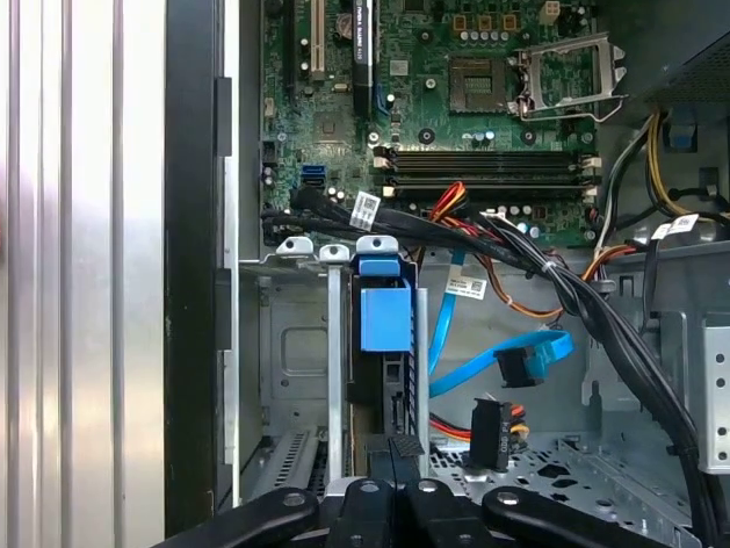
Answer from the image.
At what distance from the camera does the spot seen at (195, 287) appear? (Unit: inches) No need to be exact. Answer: 7in
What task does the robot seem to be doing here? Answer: Handling a part in a drive bay
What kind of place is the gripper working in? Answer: It is working inside an open desktop computer case.
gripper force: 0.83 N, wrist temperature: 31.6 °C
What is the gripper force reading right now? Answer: 0.83 N
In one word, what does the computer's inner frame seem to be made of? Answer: Metal
